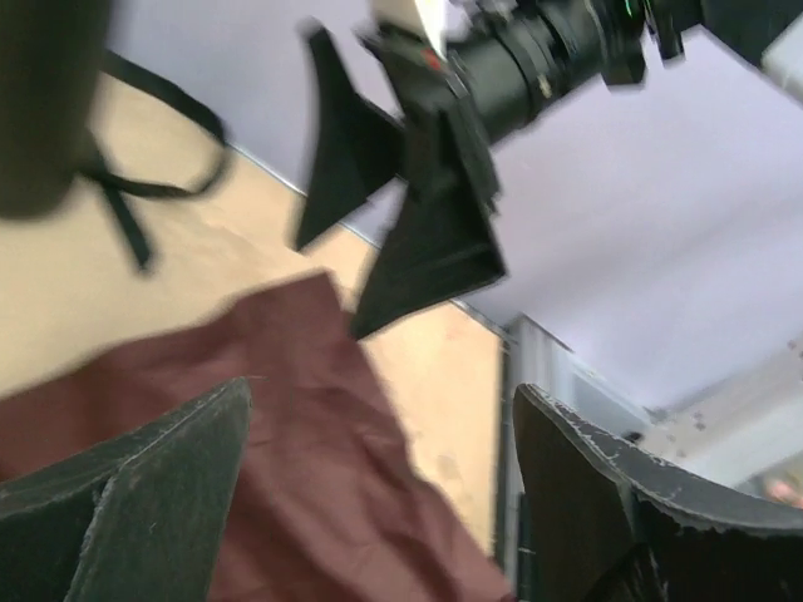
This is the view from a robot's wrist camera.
Work out how far left or right the smooth matte black cylinder at (6,157) is from the claw.
(A) left by 25 centimeters
(B) right by 25 centimeters
Answer: (A) left by 25 centimeters
So how far away from us is the smooth matte black cylinder at (6,157) in this picture?
(A) 137 centimeters
(B) 69 centimeters
(C) 17 centimeters
(D) 35 centimeters
Answer: (D) 35 centimeters
